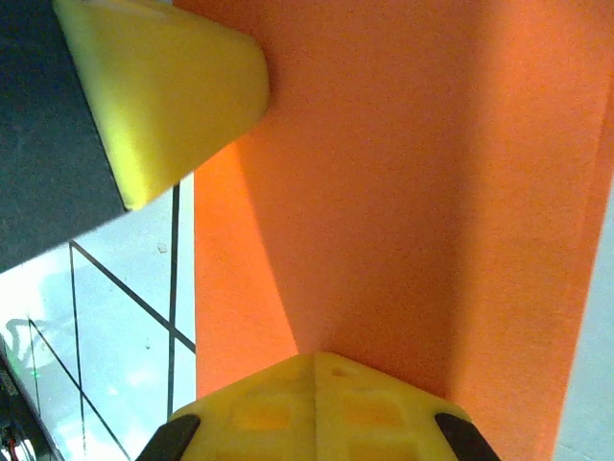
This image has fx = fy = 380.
From the lens, the spot at (231, 421) is about 6.4 cm away.
The distance from the camera to the spot at (295, 200) is 9.0 cm.
Measured from the camera, the spot at (110, 357) is 19.0 cm away.
The distance of the spot at (537, 373) from the spot at (110, 357) is about 19.1 cm.
From the viewpoint of this photo, the spot at (234, 27) is 9.2 cm away.
The spot at (234, 27) and the spot at (405, 86) sit about 4.9 cm from each other.
